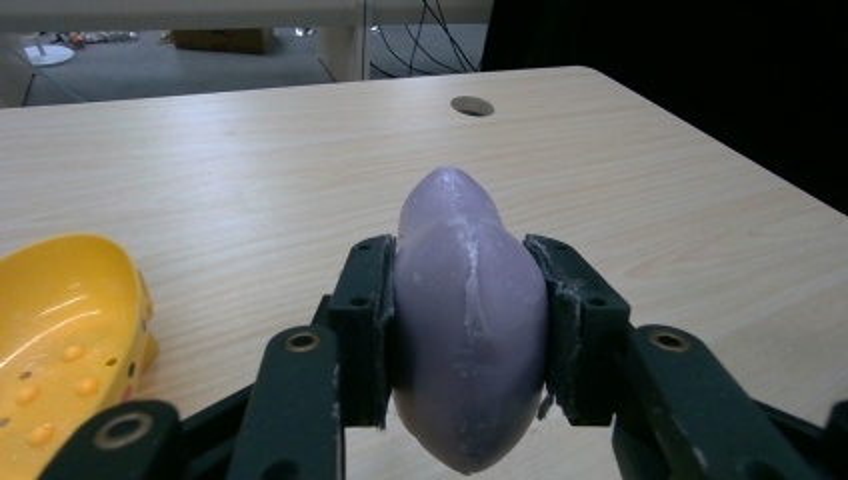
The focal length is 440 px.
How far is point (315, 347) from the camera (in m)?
0.067
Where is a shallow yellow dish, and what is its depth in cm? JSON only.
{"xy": [79, 343], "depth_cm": 20.0}
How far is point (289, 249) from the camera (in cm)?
29.4
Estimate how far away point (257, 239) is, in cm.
29.6
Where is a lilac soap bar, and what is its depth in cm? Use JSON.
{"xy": [467, 341], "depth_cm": 7.1}
